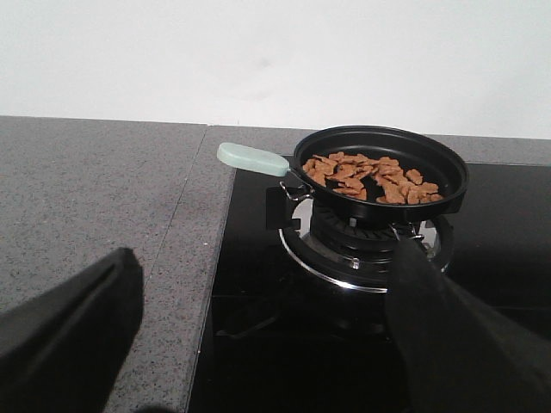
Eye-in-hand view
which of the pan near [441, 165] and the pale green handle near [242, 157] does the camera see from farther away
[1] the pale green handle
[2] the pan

2

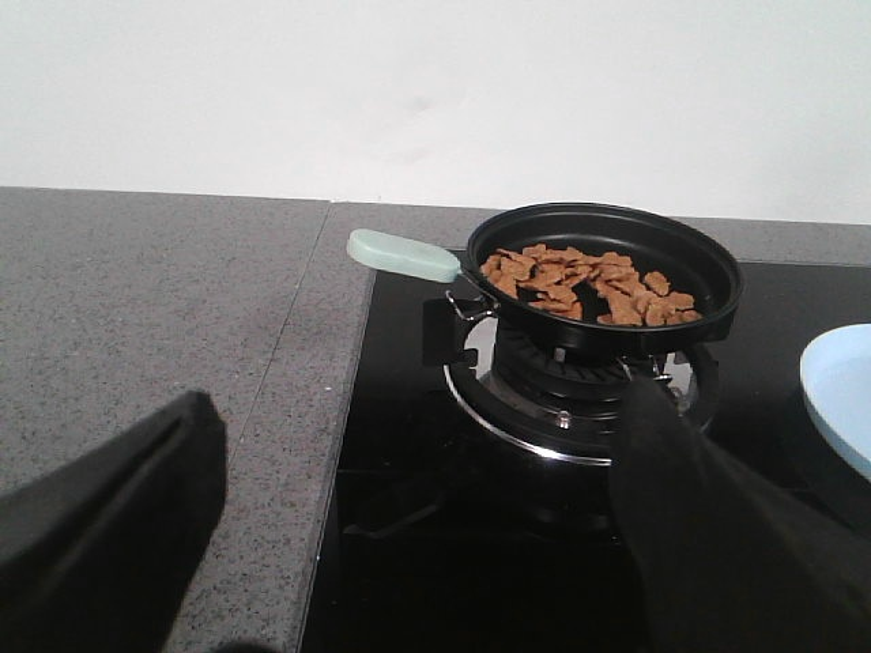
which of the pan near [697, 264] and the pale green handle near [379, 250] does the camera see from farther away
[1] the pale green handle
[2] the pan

2

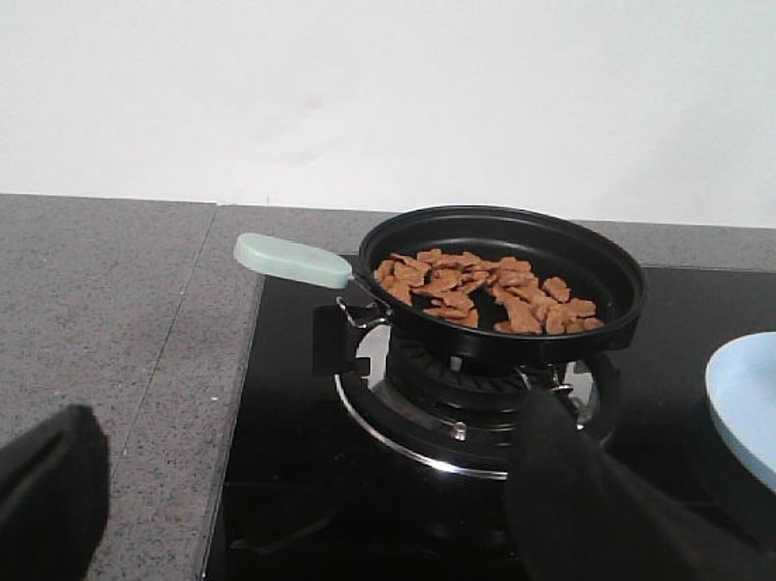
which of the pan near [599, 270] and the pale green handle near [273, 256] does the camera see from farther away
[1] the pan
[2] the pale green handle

1

